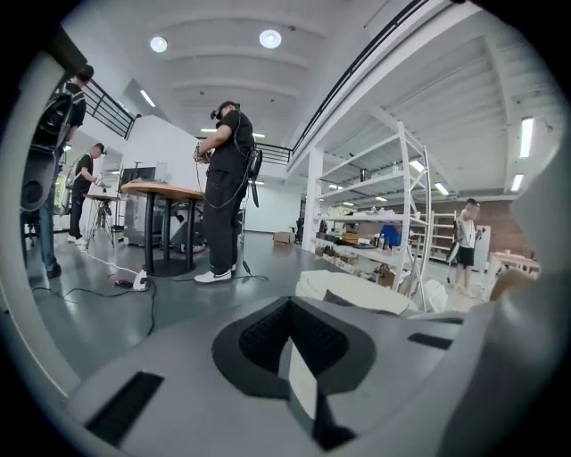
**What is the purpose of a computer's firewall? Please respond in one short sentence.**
A firewall monitors network traffic and blocks unauthorised connections.

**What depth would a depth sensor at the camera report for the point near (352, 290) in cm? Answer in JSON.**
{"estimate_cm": 28}

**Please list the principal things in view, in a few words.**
People, tables, white shelving, cables, ceiling lights, railing

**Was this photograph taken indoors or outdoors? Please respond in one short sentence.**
The photograph was taken indoors.

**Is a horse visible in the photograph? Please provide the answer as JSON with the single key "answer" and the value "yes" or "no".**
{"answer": "no"}

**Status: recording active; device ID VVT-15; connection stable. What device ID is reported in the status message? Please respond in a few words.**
VVT-15

